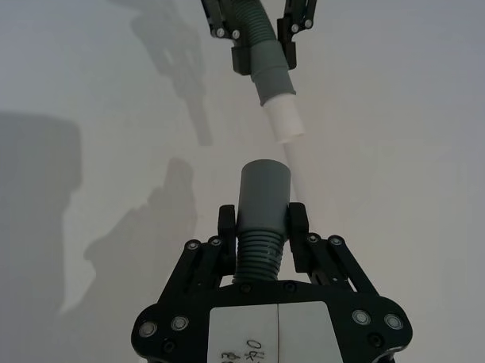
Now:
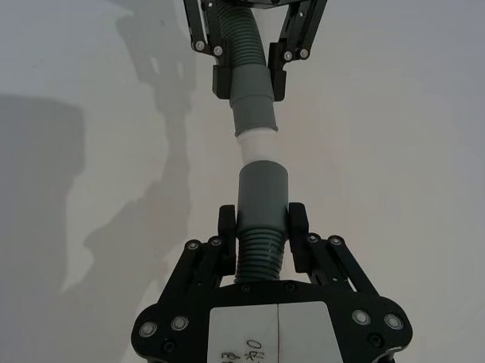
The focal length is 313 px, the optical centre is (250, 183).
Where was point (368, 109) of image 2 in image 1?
[358, 69]
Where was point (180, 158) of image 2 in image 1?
[203, 144]
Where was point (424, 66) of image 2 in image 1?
[402, 18]
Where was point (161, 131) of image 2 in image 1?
[183, 124]
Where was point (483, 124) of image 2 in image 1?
[465, 62]
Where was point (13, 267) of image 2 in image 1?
[103, 252]
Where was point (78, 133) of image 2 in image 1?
[121, 139]
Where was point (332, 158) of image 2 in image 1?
[332, 121]
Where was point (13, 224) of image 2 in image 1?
[94, 220]
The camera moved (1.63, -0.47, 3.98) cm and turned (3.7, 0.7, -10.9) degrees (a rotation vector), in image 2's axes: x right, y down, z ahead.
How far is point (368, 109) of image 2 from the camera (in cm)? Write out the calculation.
Same point in image 1: (358, 69)
Lens distortion: small
With the camera's turn undone = (358, 69) rotated by (-3.7, -0.7, 10.9) degrees = (369, 113)
Parallax in y = 113 - 109 = 4 px, too small to triangulate
Depth by eye ≈ 40.0 cm
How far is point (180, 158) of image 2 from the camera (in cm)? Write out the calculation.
Same point in image 1: (203, 144)
Lens distortion: small
With the camera's turn undone = (203, 144) rotated by (-3.7, -0.7, 10.9) degrees = (206, 156)
Parallax in x = 206 - 180 = 26 px
Pixels from centre = 206 - 250 = -44 px
Depth = (focal length · move right - pixels from centre · move ahead) / parallax = (313 · 1.63 - (-44) · 3.98) / 26 = (510.19 - (-175.12)) / 26 = 685.31 / 26 = 26.4 cm
